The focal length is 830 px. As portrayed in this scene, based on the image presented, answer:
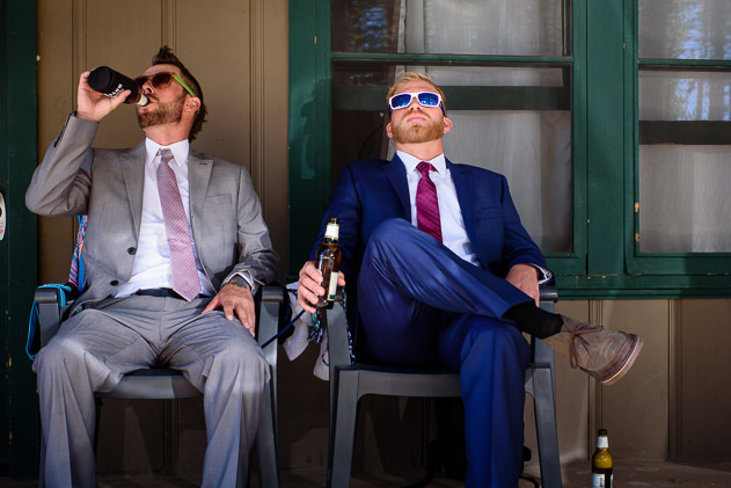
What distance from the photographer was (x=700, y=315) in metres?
3.43

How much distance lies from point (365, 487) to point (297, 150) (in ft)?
4.28

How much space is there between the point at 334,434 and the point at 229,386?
33 centimetres

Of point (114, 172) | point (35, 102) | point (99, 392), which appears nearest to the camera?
point (99, 392)

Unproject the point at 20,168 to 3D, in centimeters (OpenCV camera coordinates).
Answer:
(-130, -28, 313)

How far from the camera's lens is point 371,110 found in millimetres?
3319

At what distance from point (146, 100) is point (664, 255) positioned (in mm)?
2118

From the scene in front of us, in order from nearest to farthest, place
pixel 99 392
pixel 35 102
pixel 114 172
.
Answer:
pixel 99 392 < pixel 114 172 < pixel 35 102

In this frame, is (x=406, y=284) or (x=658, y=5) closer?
(x=406, y=284)

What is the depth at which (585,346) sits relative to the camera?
7.17 feet

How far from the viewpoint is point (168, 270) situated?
8.38ft

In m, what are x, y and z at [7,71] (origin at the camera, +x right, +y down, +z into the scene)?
(-1.35, -0.65, 3.14)

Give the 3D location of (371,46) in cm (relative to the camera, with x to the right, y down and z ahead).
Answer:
(2, -78, 334)

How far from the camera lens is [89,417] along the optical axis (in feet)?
7.01

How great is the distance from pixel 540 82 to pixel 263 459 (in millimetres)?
1991

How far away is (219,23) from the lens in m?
3.25

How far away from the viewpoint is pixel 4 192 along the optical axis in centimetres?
314

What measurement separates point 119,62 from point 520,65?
1.59 metres

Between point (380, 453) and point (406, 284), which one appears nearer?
point (406, 284)

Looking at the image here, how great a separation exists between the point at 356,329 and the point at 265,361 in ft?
1.03

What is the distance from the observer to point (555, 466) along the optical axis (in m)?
2.33

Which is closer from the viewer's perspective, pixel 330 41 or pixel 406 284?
pixel 406 284

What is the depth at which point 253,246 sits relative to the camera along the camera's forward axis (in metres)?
2.64
